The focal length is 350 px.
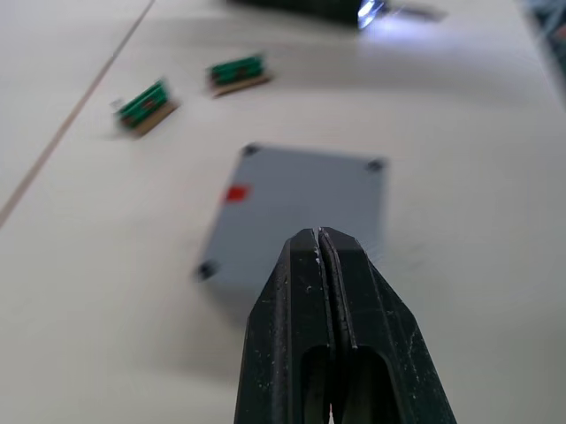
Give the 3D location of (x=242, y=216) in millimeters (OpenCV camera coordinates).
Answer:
(-17, 2, 147)

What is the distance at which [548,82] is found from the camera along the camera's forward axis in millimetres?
280

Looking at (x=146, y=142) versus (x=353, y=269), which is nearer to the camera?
(x=353, y=269)

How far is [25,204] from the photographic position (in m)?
0.23

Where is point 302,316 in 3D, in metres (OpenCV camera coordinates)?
(0.004, 0.019, 0.062)

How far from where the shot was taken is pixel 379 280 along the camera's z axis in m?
0.07

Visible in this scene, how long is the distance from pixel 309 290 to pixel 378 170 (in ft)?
0.32

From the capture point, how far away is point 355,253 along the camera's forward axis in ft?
0.24

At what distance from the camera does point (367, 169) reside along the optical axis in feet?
0.50

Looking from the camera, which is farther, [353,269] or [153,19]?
[153,19]

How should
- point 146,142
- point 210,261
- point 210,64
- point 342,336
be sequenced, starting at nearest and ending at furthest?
point 342,336 < point 210,261 < point 146,142 < point 210,64

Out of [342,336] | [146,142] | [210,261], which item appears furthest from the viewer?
[146,142]

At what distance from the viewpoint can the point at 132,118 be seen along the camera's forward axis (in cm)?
25.3

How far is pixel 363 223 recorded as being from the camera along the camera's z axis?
0.443 feet

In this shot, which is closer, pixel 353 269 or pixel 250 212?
pixel 353 269

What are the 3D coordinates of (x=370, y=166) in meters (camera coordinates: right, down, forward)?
(0.038, -0.020, 0.154)

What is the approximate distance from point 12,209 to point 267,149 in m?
0.19

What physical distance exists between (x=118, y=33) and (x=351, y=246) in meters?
0.39

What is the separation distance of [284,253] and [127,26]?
0.39 m

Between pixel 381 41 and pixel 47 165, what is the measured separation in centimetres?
29.9

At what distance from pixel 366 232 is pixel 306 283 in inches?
2.74

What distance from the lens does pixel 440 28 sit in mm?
330

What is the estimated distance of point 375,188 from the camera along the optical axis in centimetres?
14.5
